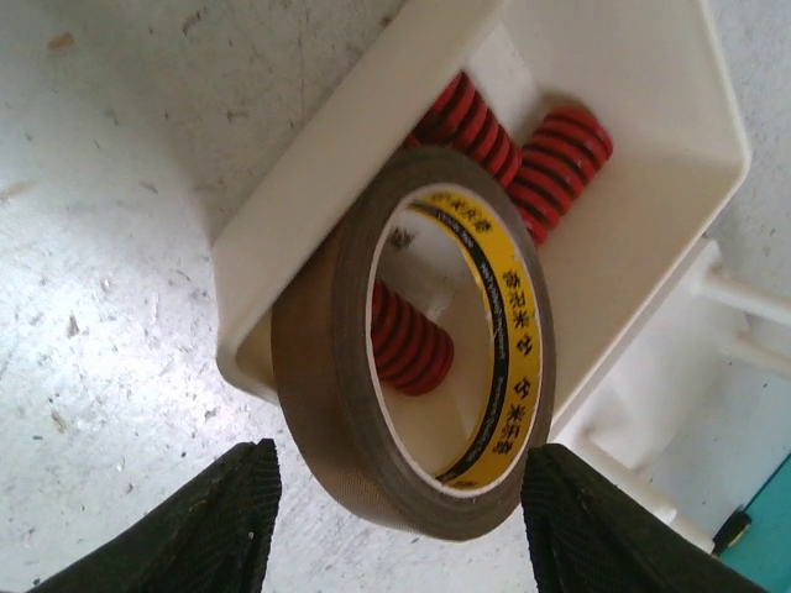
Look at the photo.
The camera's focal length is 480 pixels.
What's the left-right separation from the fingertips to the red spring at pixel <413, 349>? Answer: right 0.2 cm
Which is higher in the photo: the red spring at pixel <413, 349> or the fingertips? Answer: the red spring at pixel <413, 349>
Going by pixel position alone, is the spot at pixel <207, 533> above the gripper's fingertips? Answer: no
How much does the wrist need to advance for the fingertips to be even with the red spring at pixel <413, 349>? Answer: 7.5 cm
